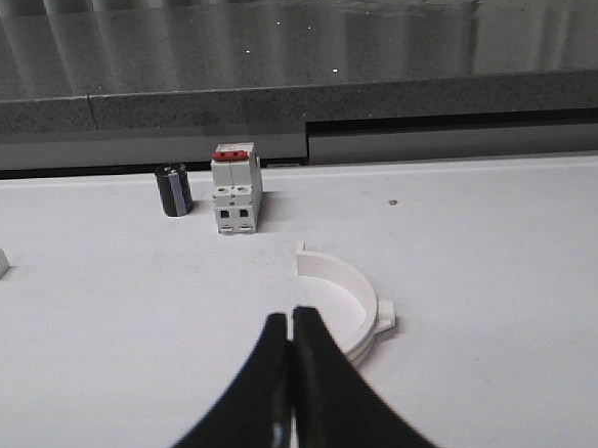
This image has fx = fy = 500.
[INFO] point column 476, row 78 range from camera: 50.9 centimeters
[INFO] range to point column 79, row 336: 36.5 centimeters
[INFO] depth reading for point column 160, row 93: 52.9 centimeters
